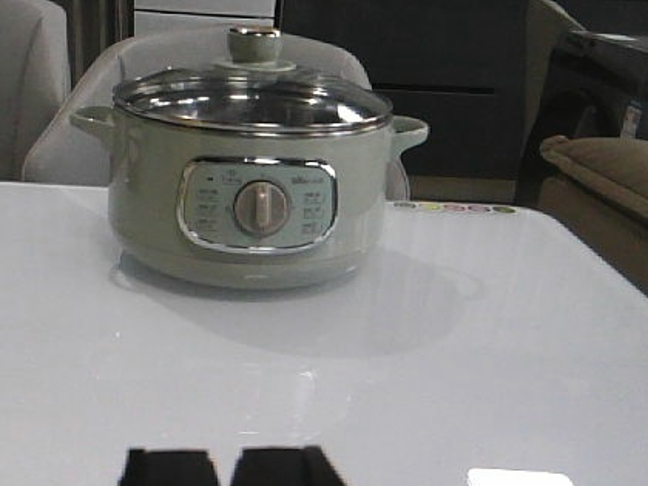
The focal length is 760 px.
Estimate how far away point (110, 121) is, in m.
0.641
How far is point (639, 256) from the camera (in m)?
1.322
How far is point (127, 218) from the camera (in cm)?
62.2
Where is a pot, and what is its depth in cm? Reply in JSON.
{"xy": [250, 159], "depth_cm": 55.2}
